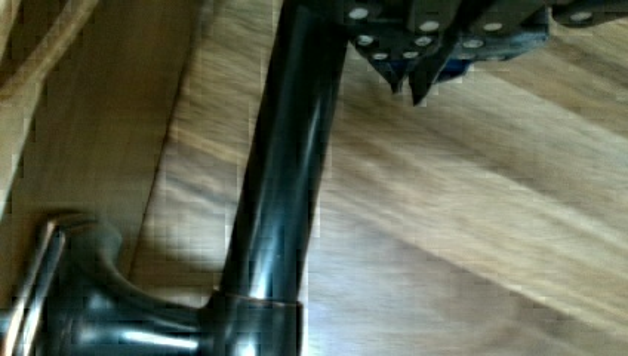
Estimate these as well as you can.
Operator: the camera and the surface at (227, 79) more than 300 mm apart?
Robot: no
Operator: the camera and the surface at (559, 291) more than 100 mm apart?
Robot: yes
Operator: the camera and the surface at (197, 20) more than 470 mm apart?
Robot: no
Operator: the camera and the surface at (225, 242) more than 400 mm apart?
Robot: no
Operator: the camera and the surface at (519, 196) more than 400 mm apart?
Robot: no
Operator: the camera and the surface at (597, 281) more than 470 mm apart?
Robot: no
